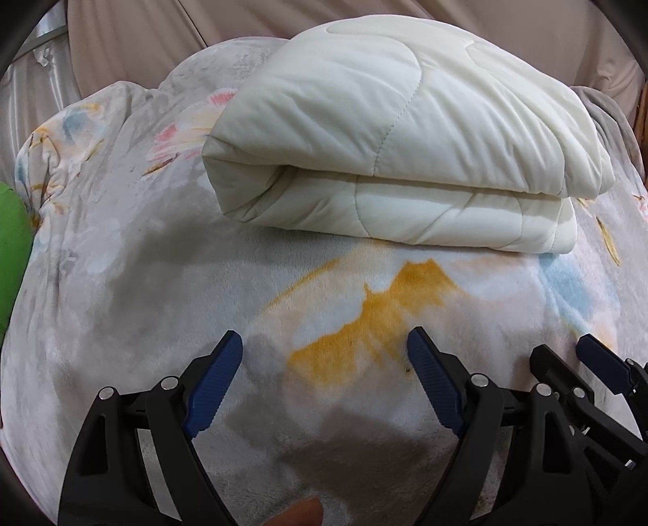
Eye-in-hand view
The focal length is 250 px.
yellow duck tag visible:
No
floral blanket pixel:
(141, 323)
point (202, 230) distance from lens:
15 cm
